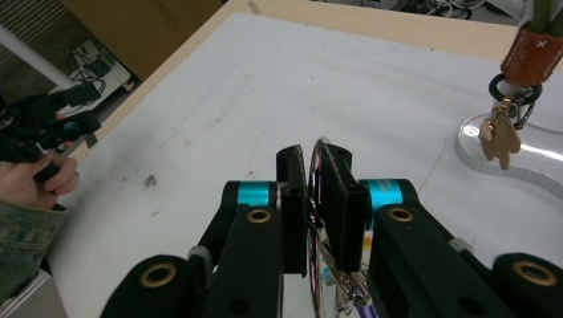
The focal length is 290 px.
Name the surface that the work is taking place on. a white tabletop with light wood edging
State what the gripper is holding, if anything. a metal ring with keys attached
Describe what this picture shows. A black gripper with teal bands holds a metal key ring over a scuffed white table, with a gold charm hanging at the right and a person's hand holding a black device at the left.
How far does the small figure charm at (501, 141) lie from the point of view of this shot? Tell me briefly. The estimated depth of the small figure charm at (501, 141) from the camera is 21.0 centimetres.
